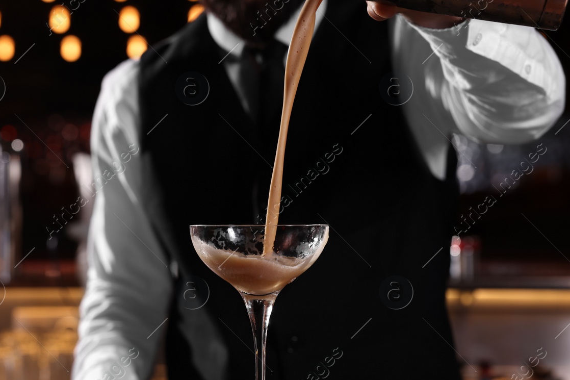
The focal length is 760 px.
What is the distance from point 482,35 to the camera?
1311 mm

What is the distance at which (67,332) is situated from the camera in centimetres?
297

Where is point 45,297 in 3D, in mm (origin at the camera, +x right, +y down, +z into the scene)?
(-986, 442, 3121)

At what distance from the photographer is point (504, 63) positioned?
136 centimetres

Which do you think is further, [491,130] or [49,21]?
[49,21]

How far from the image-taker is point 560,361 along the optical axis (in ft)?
10.9

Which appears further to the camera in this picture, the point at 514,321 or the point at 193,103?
the point at 514,321

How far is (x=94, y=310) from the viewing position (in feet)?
5.45

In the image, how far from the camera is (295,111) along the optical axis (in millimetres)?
1843

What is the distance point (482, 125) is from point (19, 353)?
205 cm

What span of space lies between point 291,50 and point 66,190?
97.9 inches

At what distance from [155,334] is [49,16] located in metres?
1.82

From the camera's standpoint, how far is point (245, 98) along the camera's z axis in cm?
186

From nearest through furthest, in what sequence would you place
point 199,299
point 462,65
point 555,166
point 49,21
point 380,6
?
1. point 380,6
2. point 462,65
3. point 199,299
4. point 49,21
5. point 555,166

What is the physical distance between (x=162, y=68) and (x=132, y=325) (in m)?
0.67

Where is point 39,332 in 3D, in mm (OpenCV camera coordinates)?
(-1065, 617, 3294)

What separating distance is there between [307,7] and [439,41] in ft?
0.90

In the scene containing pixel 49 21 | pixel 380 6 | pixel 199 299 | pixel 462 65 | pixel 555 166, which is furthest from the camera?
pixel 555 166

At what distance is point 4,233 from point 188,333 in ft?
4.77

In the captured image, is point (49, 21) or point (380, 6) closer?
point (380, 6)

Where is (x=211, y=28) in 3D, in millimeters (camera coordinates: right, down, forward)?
(-194, -428, 2007)

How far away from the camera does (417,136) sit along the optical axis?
1.79m

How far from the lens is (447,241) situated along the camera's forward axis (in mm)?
1836
